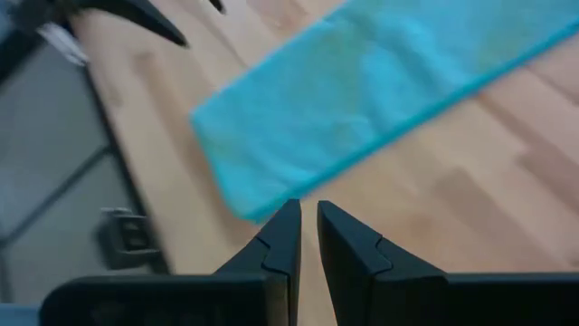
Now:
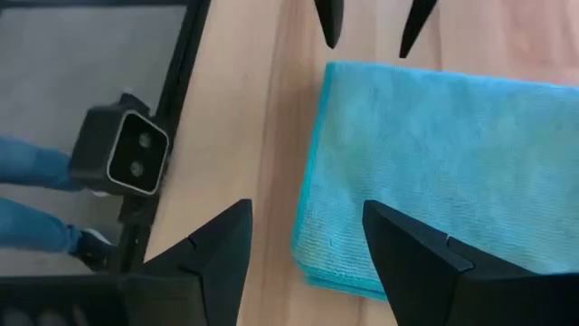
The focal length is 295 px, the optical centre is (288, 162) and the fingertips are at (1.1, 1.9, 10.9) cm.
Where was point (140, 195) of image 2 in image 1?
[151, 255]
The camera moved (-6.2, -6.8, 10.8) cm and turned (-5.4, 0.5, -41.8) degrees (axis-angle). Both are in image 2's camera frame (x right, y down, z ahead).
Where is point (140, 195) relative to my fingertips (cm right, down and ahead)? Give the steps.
In image 1: (151, 255)
Lens distortion: small
Corrected for the turn = (151, 255) rotated by (5.4, -0.5, 41.8) degrees = (132, 114)
Disparity in y = 114 - 195 = -81 px
Pixels from centre = 114 - 162 = -48 px
Depth = (focal length * move down - pixels from centre * move ahead) / disparity = (295 * (-6.8) - (-48) * 10.8) / (-81) = (-2006 - (-518.4)) / (-81) = -1487.6 / (-81) = 18.4 cm
Right of the camera = (x - centre x) * depth / focal length = (140 - 288) * 18.4 / 295 = -9.2 cm
Down from the camera = (y - centre y) * depth / focal length = (195 - 162) * 18.4 / 295 = 2.1 cm
Offset = (right, down, depth) - fingertips = (-9.2, 2.1, 18.4) - (1.1, 1.9, 10.9) = (-10.3, 0.2, 7.5) cm
Would closing now pinch that exact spot? no
